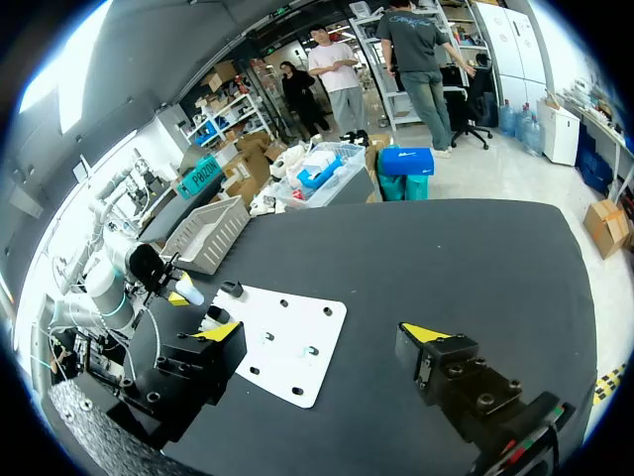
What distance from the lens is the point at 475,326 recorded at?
196mm

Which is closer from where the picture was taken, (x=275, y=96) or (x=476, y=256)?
(x=476, y=256)

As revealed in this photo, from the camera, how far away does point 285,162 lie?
1087 millimetres

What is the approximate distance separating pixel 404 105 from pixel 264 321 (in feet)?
10.904

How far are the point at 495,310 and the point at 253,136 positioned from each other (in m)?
3.439

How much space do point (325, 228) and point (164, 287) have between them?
350 millimetres

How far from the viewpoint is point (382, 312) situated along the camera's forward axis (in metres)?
0.267

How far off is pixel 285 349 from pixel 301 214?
32.6cm

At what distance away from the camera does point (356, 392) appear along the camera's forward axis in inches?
8.20

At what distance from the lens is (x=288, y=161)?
1095 millimetres

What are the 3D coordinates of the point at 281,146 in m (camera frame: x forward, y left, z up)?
(2.936, 0.616, 1.600)

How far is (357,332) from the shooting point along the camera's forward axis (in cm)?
26.3

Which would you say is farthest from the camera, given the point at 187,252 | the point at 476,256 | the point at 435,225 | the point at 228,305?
the point at 187,252

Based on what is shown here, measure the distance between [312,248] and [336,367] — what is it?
0.231m

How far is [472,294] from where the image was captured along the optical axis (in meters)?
0.224

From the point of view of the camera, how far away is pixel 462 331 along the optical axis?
0.200 meters

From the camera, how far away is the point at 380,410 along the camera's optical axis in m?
0.182

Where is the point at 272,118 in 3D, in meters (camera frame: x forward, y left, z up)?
(2.904, 0.801, 2.157)

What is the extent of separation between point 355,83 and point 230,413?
2.267 meters

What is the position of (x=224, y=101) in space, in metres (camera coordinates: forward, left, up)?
(2.761, 1.739, 2.644)

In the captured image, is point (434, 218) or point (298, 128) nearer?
point (434, 218)

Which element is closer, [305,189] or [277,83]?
[305,189]

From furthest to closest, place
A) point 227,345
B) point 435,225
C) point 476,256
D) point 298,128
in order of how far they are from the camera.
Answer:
point 298,128 > point 435,225 > point 476,256 > point 227,345
